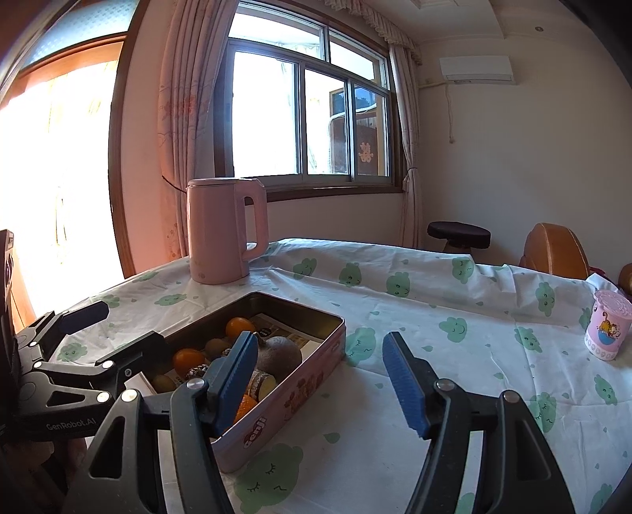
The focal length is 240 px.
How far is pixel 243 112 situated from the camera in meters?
1.135

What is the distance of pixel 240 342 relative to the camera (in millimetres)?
106

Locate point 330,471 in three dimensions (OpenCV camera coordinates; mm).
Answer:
(9, 150, 137)

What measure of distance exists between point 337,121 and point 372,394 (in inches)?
76.75

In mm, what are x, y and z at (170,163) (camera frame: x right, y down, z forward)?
(-643, -468, 827)

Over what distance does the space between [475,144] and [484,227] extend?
843 mm

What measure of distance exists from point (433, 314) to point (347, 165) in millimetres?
1746

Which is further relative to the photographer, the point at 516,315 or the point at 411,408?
the point at 516,315

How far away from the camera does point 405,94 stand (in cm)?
173.9

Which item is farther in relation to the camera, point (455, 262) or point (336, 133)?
point (336, 133)

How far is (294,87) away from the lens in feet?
4.214

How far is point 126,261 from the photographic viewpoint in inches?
34.47

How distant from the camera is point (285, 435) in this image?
0.172 metres

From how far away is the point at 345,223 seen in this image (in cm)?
178.9

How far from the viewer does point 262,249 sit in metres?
0.488

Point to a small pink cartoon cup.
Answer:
[608, 330]

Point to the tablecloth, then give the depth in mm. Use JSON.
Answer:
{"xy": [454, 356], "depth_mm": 249}

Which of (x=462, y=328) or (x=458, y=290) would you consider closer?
(x=462, y=328)

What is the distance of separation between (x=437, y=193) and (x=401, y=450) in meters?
2.577
